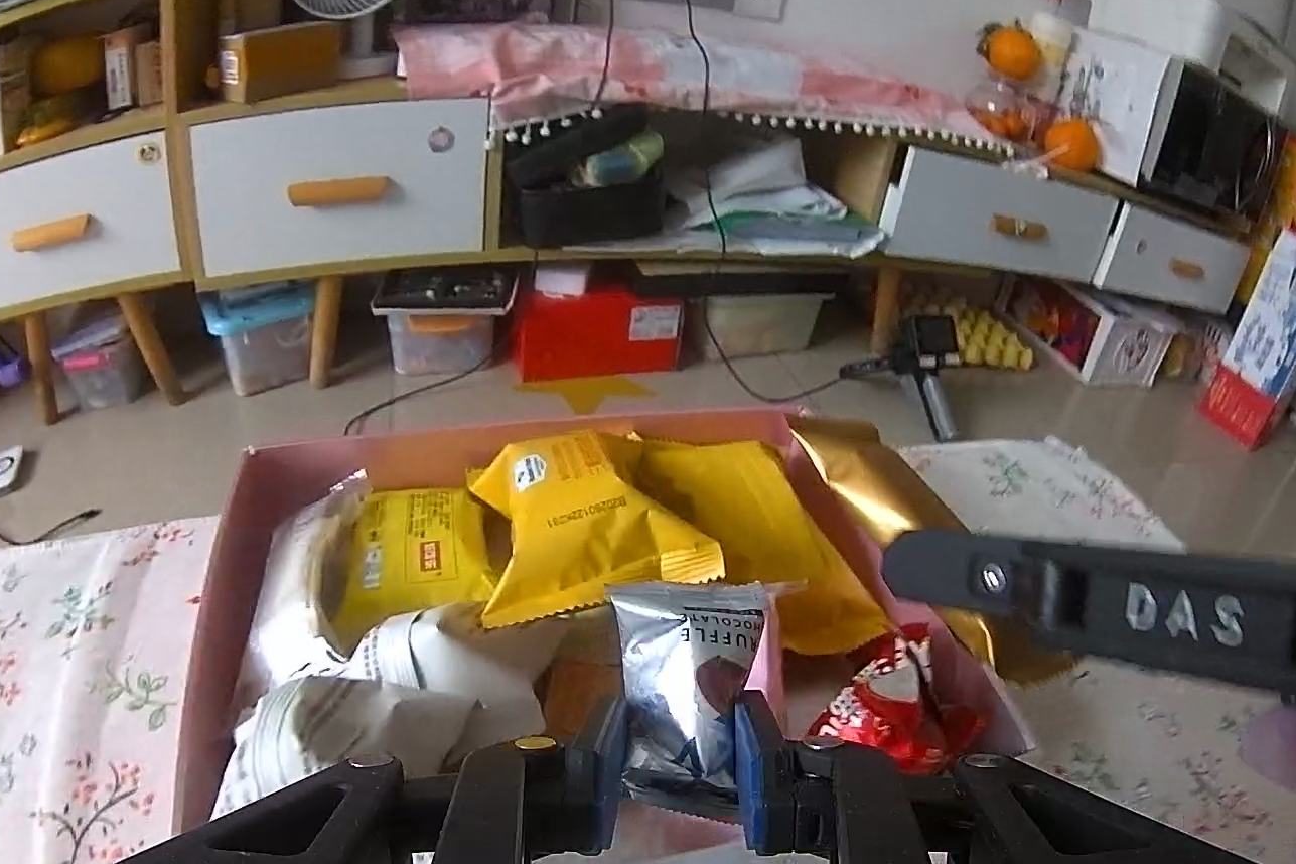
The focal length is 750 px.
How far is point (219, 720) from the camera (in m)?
0.196
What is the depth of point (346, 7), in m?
0.697
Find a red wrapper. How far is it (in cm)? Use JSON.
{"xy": [887, 705], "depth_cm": 19.8}
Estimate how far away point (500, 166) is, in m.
0.805
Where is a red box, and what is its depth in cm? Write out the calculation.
Position in the image: (600, 327)
Opposite edges: (516, 338), (683, 331)
Size in pixels = √((683 − 516)² + (338 − 331)²) = 167 px
Real size ≈ 23.5 cm
Distance = focal length × real size ÷ size in pixels = 750 × 23.5 ÷ 167 = 105.5 cm
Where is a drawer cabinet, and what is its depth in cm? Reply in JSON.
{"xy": [202, 196], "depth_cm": 69.0}
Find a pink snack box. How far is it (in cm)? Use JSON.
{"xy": [218, 559], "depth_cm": 22.5}
